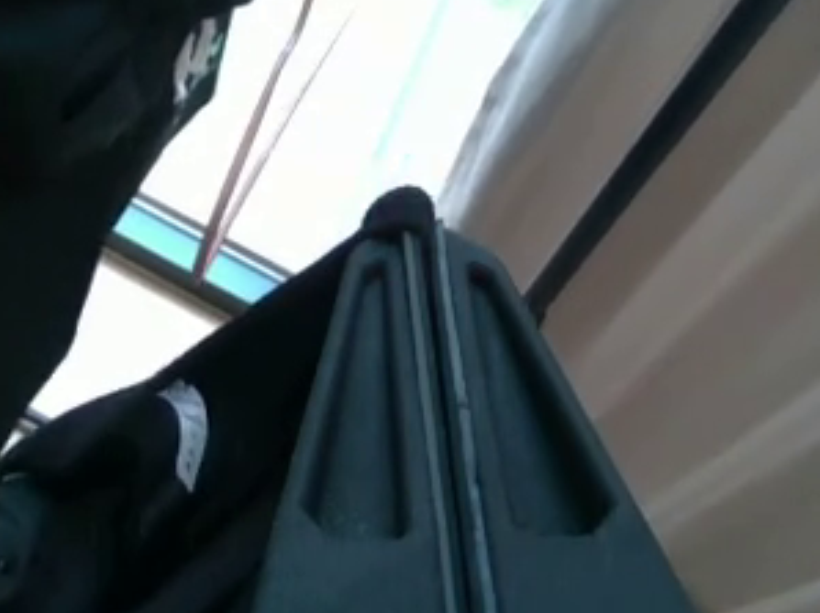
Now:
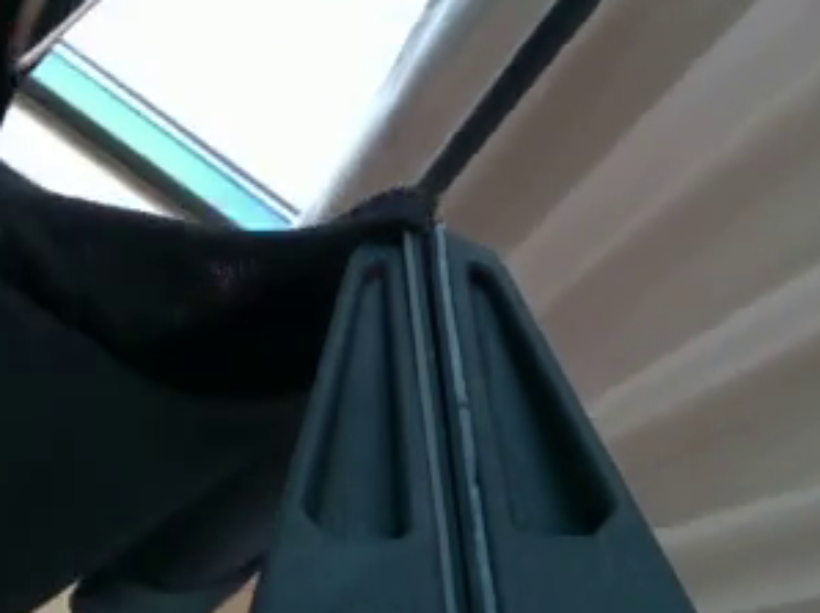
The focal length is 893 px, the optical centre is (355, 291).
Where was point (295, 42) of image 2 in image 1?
[336, 148]
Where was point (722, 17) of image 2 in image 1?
[786, 86]
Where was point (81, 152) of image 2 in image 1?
[146, 284]
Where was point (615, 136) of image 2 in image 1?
[690, 208]
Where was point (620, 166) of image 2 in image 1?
[699, 236]
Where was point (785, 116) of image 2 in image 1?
out of view
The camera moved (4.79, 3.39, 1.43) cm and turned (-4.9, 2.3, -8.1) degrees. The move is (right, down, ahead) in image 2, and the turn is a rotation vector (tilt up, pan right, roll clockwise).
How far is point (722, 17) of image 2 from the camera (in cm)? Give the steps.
Same point in image 1: (786, 86)
Lens distortion: small
Without the rotation = (786, 86) rotated by (4.9, -2.3, 8.1) degrees = (781, 70)
Shift in x = 781 − 722 = 59 px
Pixels from centre = 781 − 355 = 426 px
Depth = (focal length × move right − pixels from centre × move ahead) / shift = (893 × 4.79 − 426 × 1.43) / 59 = (4277.47 − 609.18) / 59 = 3668.29 / 59 = 62.2 cm
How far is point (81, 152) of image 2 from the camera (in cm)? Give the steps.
Same point in image 1: (146, 284)
Lens distortion: small
Without the rotation = (146, 284) rotated by (4.9, -2.3, 8.1) degrees = (115, 175)
Shift in x = 115 − 81 = 34 px
Pixels from centre = 115 − 355 = -240 px
Depth = (focal length × move right − pixels from centre × move ahead) / shift = (893 × 4.79 − (-240) × 1.43) / 34 = (4277.47 − (-343.2)) / 34 = 4620.67 / 34 = 135.9 cm
